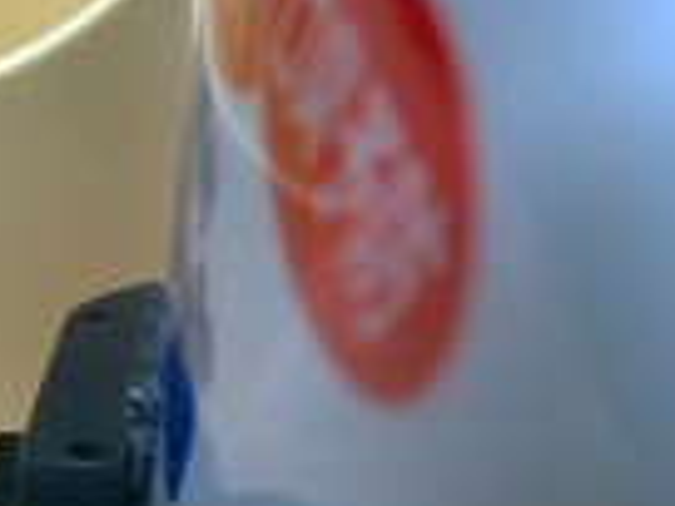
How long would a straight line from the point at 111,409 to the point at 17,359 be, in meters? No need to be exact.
0.07 m
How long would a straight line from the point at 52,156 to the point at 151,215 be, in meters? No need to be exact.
0.03 m
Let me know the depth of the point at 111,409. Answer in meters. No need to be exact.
0.09 m
